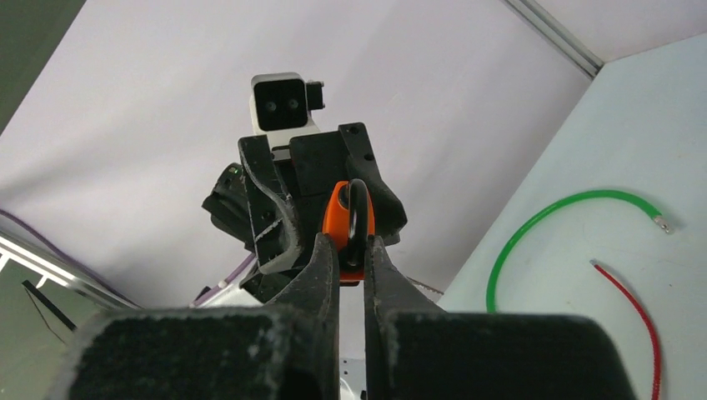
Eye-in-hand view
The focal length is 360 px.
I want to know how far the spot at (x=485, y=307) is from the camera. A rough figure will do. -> 64 cm
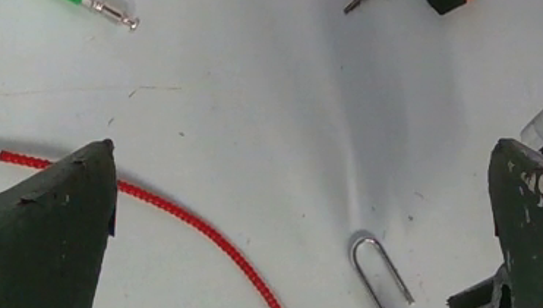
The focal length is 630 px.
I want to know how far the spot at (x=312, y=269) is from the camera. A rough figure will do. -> 38 cm
